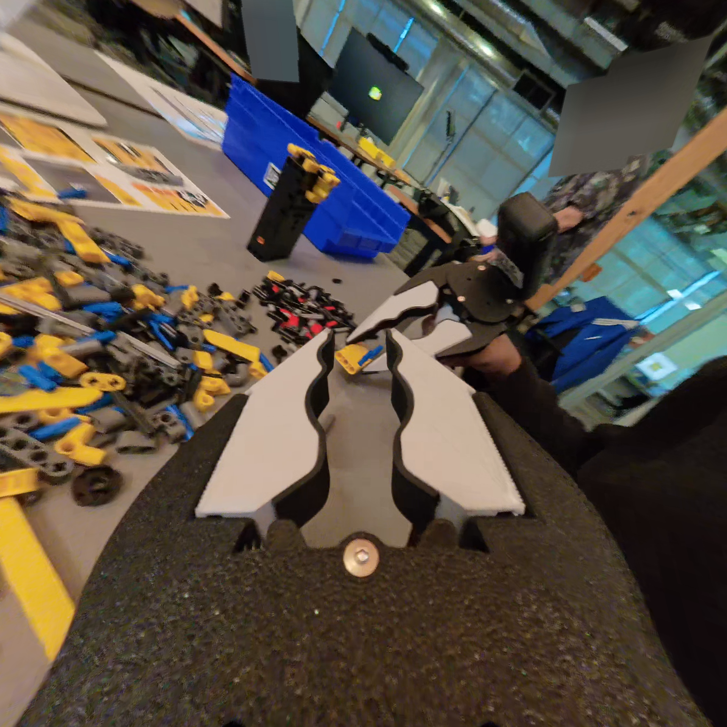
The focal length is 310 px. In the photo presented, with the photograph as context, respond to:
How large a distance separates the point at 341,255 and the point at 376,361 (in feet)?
0.991

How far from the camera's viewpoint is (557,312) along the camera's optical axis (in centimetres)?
222.4

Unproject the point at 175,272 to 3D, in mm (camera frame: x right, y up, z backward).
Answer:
(-149, 72, -243)

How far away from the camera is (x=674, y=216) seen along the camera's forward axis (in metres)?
4.296

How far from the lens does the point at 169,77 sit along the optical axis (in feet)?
10.328

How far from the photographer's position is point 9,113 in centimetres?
25.4

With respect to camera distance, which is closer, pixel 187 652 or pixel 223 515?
pixel 187 652

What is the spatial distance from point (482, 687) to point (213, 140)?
693 mm

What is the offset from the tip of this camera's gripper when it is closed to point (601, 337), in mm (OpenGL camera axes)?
(1422, 139, -1673)

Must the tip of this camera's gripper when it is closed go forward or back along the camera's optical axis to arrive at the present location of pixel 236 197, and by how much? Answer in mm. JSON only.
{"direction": "forward", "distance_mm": 263}

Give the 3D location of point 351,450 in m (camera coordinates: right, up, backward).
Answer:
(-0.009, -0.065, -0.227)

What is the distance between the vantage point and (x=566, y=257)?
5.553 feet

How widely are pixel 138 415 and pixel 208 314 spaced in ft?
0.334

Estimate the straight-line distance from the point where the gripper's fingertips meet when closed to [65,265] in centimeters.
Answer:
18.2

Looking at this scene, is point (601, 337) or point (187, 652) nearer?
point (187, 652)

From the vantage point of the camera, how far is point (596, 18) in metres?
3.096

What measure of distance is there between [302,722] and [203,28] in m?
2.876

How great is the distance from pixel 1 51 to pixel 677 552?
705 millimetres

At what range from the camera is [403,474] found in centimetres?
7.1

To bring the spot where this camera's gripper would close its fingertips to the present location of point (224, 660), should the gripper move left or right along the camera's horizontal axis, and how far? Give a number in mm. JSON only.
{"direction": "left", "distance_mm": 19}

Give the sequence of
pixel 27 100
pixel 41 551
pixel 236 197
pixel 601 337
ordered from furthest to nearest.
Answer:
pixel 601 337 → pixel 236 197 → pixel 27 100 → pixel 41 551

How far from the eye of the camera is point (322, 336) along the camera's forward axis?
126 mm

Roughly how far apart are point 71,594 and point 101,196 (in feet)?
0.945

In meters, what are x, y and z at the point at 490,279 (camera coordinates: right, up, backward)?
(0.121, 0.080, -0.290)

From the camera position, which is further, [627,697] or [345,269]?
[345,269]

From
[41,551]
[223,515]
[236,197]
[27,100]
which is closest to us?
[223,515]

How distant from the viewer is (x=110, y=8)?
2693 millimetres
